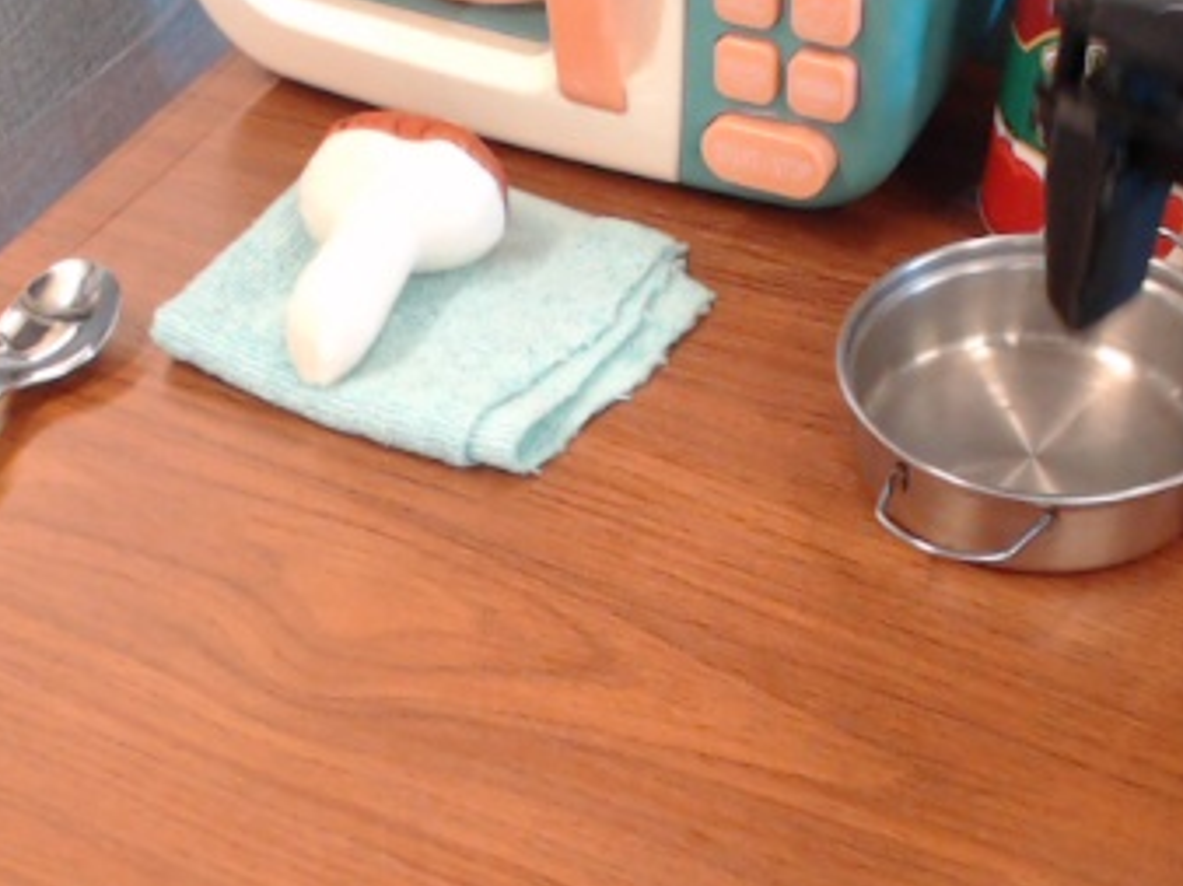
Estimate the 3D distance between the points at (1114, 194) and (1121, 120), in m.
0.015
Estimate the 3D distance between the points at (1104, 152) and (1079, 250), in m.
0.025
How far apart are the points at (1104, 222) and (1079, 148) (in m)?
0.018
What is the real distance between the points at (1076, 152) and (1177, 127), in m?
0.021
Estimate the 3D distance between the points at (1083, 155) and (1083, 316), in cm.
4.0
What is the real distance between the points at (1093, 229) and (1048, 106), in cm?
2.8
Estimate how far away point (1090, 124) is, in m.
0.427
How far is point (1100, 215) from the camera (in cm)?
43.7
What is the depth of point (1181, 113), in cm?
43.9
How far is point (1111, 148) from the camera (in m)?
0.425
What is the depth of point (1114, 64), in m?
0.432
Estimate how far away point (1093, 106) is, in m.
0.428
